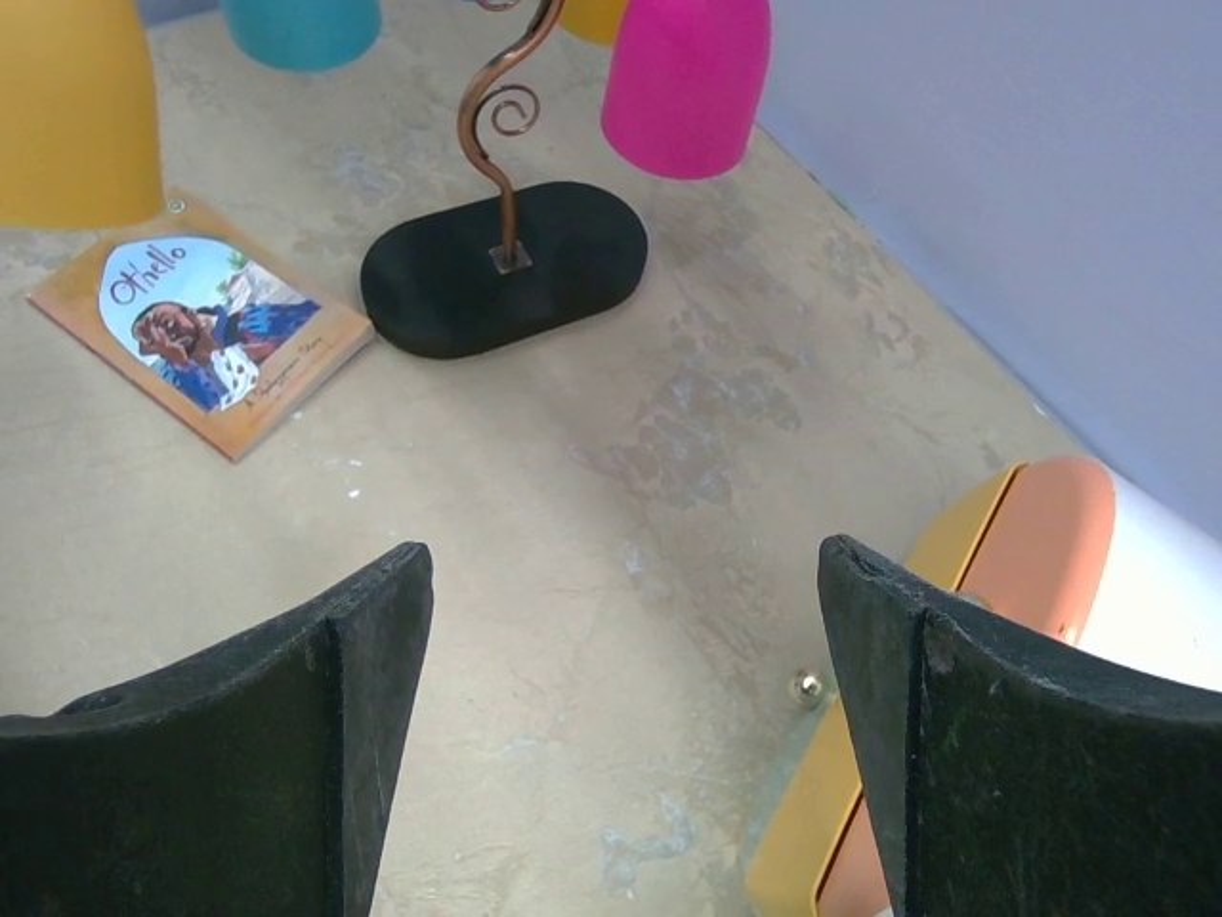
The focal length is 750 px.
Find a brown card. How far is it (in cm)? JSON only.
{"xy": [180, 300], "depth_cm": 51.8}
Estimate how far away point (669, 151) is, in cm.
38.9
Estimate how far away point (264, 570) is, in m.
0.45
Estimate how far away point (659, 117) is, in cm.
37.7
